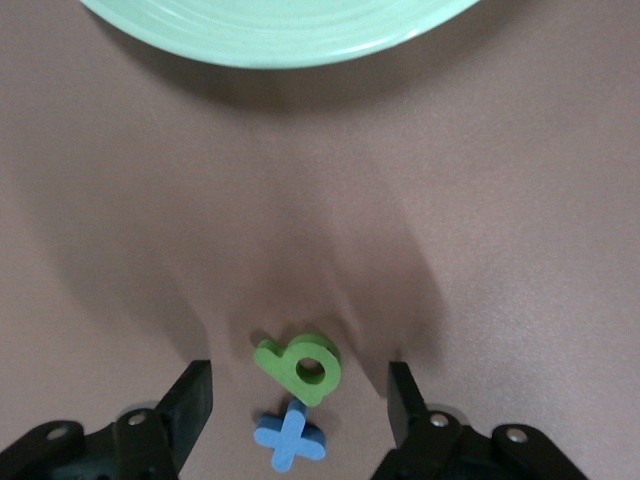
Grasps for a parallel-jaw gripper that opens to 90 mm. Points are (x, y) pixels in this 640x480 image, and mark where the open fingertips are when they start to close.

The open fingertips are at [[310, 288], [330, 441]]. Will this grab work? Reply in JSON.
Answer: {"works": false, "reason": "blocked"}

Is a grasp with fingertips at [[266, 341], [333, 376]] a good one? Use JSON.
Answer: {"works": false, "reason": "too_narrow"}

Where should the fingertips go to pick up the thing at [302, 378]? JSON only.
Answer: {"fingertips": [[218, 328], [379, 398]]}

